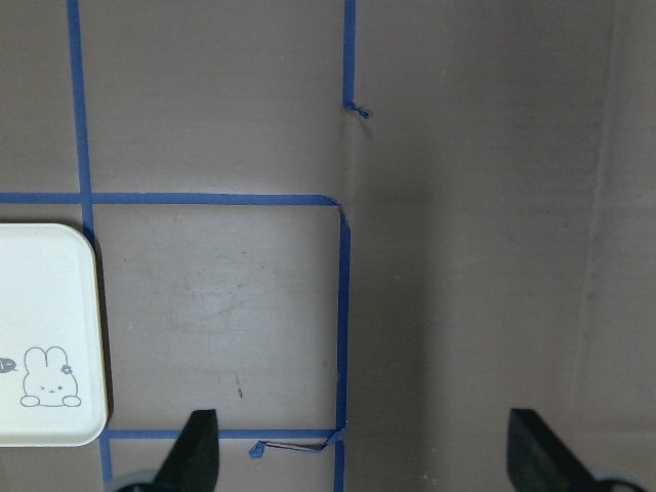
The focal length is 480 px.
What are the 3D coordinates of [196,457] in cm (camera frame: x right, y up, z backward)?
(-3.4, -5.4, -12.2)

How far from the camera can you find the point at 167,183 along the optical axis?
43.8 centimetres

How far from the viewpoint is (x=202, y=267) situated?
1.488ft

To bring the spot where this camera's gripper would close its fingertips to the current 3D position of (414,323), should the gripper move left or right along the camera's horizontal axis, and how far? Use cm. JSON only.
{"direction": "right", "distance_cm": 7.1}

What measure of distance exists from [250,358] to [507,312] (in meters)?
0.259

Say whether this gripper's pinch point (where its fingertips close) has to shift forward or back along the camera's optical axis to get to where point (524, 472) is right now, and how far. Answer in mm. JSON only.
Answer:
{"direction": "back", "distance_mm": 27}

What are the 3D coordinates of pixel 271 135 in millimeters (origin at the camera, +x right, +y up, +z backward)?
(-54, 102, -434)

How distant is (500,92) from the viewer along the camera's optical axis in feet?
1.420

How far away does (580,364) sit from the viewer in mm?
484

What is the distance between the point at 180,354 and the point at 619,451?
470 mm

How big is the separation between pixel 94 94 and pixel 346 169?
0.235 m

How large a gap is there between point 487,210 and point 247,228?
22.8 cm

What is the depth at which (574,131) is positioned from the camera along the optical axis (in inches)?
17.37

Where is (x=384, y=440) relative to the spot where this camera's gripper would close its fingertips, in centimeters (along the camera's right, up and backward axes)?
(4.4, -14.2, -33.2)

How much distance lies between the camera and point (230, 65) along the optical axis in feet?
1.383

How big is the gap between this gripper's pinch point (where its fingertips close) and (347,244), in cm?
30.0

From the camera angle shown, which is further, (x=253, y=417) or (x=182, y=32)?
(x=253, y=417)

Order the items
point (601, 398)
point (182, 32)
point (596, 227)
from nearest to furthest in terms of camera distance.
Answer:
point (182, 32) → point (596, 227) → point (601, 398)

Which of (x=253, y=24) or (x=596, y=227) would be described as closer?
(x=253, y=24)

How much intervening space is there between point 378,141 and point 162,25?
215 mm

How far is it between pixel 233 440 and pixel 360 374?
148 millimetres

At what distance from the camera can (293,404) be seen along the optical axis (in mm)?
482

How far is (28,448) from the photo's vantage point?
48.3cm

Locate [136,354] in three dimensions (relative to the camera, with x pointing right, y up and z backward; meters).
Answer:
(-0.190, -0.104, -0.468)

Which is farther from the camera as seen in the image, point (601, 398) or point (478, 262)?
point (601, 398)

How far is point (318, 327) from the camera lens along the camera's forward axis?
0.468 meters

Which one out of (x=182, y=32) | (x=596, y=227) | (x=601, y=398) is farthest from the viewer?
(x=601, y=398)
